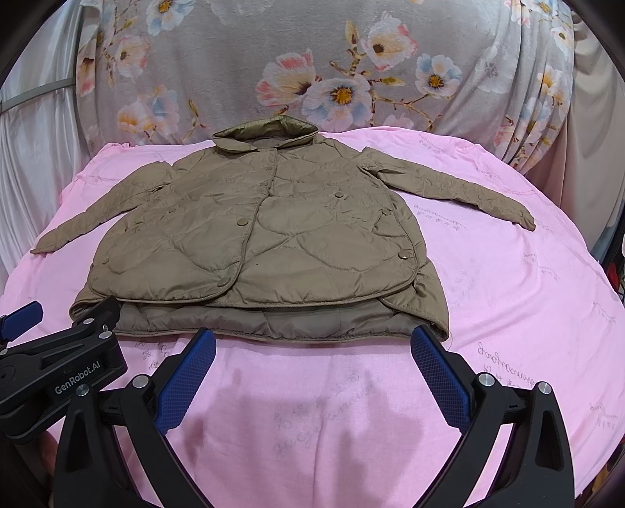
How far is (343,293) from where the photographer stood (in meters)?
0.20

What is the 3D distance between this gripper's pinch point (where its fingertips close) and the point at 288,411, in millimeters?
84

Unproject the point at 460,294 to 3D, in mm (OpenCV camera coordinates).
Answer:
(168, 38, 236)

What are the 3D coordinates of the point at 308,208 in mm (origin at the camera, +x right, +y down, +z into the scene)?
(-8, -68, 304)

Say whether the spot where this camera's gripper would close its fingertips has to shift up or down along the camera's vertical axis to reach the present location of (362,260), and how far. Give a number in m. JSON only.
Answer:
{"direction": "up", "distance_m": 0.037}

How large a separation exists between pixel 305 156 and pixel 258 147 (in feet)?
0.47

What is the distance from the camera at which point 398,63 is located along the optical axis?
19.58 inches

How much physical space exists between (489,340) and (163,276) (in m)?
0.34

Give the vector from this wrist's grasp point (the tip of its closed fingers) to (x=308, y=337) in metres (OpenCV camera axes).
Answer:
(-0.005, 0.023, 0.053)

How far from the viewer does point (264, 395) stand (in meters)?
0.17

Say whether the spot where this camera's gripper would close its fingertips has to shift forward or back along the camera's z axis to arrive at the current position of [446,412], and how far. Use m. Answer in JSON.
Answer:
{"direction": "back", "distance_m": 0.063}

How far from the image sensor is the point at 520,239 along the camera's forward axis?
12.79 inches

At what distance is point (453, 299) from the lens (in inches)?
9.16

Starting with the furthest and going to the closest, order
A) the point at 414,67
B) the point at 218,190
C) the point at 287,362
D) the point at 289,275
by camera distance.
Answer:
the point at 414,67 → the point at 218,190 → the point at 289,275 → the point at 287,362

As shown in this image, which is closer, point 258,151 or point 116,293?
point 116,293

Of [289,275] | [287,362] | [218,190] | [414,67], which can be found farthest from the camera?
[414,67]

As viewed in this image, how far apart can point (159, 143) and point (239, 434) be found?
903 millimetres

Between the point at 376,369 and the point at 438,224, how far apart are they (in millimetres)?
266

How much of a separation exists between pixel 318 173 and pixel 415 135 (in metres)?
0.46

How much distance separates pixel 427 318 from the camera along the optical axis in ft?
0.59

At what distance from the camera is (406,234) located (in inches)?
11.12

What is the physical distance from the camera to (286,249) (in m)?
0.24

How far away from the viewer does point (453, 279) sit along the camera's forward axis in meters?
0.26

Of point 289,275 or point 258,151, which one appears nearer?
point 289,275

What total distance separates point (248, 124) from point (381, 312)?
1.859ft

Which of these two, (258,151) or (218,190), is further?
(258,151)

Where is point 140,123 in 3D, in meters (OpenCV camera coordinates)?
(-0.607, -0.483, 0.570)
